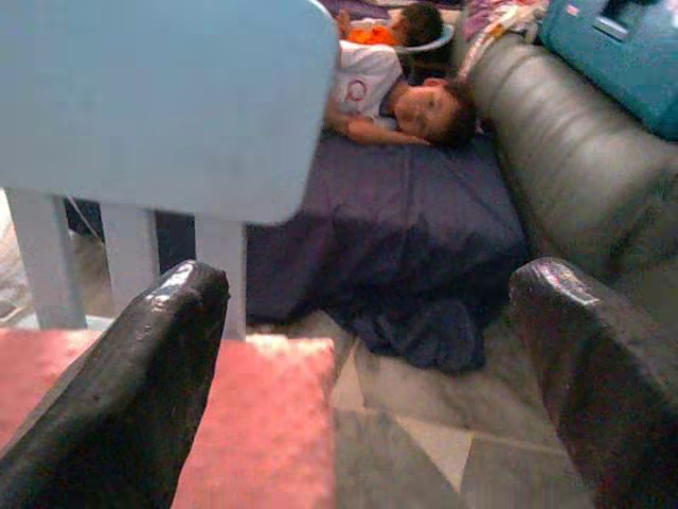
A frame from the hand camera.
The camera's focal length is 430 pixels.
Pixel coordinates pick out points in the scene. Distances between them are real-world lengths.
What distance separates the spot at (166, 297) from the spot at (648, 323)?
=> 8.1 centimeters
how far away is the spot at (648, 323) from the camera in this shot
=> 6.9 centimeters
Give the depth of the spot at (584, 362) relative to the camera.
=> 7.4 centimeters
